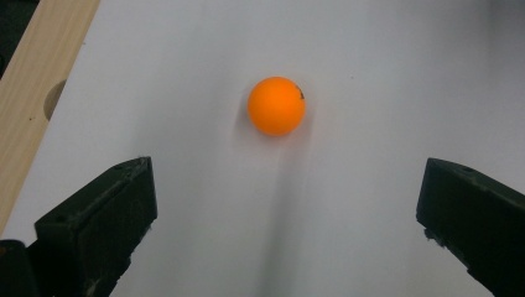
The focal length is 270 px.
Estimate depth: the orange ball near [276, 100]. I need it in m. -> 0.175 m
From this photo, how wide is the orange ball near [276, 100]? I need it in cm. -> 3.8 cm
